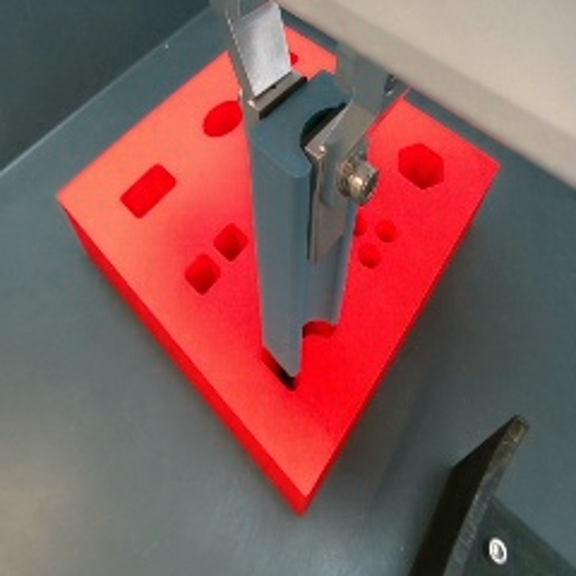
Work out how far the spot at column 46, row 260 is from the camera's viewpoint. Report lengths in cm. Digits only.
29.6
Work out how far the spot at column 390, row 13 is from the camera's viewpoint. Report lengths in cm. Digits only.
7.1
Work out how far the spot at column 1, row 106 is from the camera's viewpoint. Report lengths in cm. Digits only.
31.8
